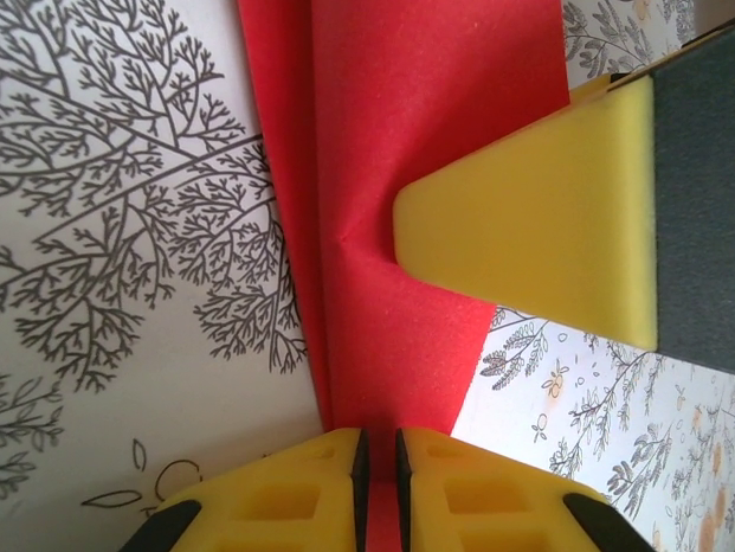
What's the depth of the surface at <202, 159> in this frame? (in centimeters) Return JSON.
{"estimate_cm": 7.8}
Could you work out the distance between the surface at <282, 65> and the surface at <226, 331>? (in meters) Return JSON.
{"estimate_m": 0.048}
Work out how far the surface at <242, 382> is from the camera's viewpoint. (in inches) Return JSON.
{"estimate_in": 3.3}
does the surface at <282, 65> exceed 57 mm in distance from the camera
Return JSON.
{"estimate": true}
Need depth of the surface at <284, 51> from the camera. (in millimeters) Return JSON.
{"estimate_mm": 82}
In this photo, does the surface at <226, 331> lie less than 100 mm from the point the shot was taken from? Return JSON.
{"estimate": true}
